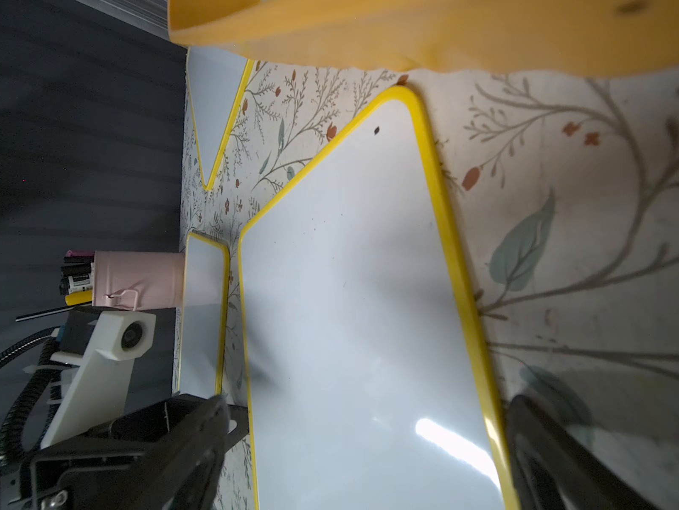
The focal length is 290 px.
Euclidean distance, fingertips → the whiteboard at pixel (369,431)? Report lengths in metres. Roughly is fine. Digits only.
0.06

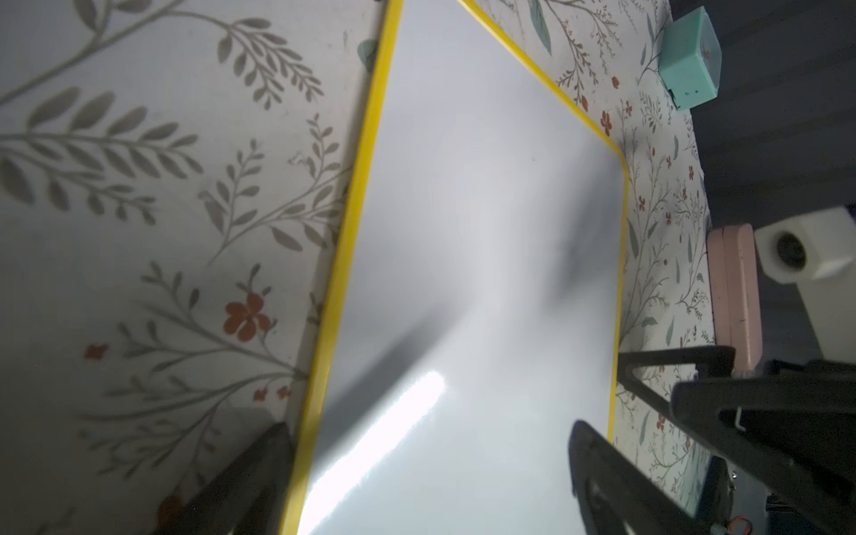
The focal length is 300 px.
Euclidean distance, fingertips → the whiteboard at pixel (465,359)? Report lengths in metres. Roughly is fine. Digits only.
0.05

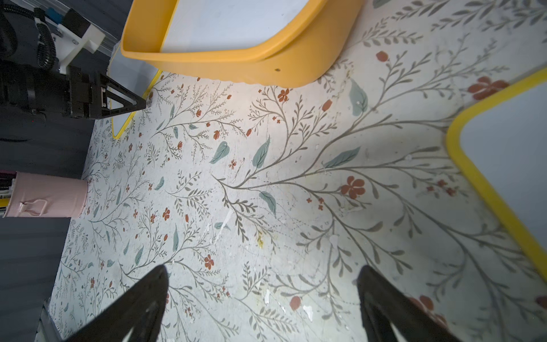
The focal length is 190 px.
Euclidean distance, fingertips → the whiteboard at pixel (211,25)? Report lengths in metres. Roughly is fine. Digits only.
0.28

